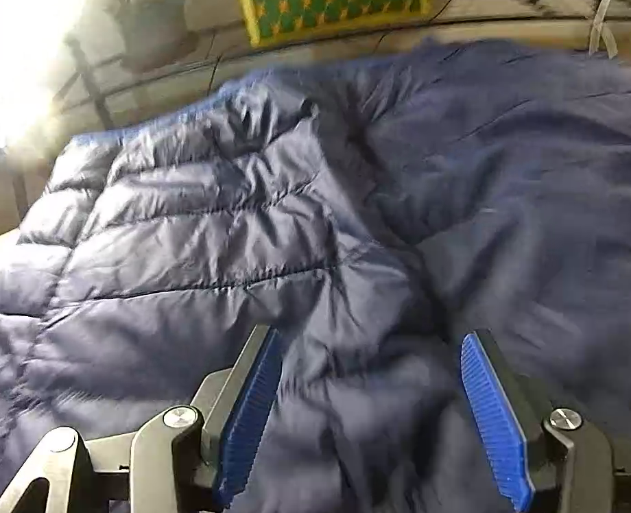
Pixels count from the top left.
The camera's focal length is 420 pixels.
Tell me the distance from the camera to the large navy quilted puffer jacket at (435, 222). 17.7 centimetres.
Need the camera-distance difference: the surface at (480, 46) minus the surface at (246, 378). 16.1 centimetres.
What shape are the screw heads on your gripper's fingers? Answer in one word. Round
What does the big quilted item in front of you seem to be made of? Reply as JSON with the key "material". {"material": "fabric"}
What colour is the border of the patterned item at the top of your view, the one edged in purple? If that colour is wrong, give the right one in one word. Yellow
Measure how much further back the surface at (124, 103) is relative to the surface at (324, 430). 88.7 centimetres.
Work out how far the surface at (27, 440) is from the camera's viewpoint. 13.2 centimetres.
